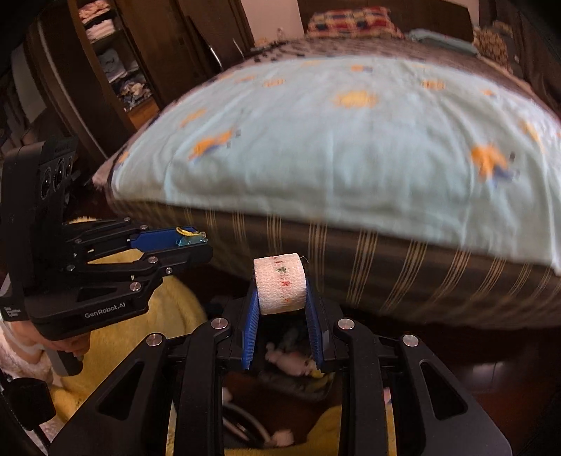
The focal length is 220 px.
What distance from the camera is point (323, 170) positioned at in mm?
152

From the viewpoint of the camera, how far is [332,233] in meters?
0.16

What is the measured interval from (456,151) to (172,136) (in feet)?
1.13

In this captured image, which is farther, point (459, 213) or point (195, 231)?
point (195, 231)

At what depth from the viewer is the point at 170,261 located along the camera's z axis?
0.12 meters

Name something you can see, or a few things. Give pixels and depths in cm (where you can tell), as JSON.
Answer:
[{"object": "dark container", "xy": [291, 372], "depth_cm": 40.7}, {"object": "white patterned bandage roll", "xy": [279, 288], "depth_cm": 10.5}, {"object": "wooden wardrobe", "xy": [116, 70]}]

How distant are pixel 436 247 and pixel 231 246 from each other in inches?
7.61

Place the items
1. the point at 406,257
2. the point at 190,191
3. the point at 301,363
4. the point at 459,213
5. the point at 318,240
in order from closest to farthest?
the point at 459,213 < the point at 406,257 < the point at 318,240 < the point at 190,191 < the point at 301,363

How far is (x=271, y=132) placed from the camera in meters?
0.19

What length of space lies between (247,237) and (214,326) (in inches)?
5.29

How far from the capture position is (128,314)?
7.6 cm

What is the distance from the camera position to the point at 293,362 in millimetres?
419

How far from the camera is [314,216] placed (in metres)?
0.16

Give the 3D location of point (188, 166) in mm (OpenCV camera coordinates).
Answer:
(-99, -70, 212)

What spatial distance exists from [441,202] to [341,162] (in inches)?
3.09

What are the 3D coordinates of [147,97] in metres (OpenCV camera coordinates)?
(-0.826, -0.828, 0.963)

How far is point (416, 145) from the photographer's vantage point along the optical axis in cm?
13.1
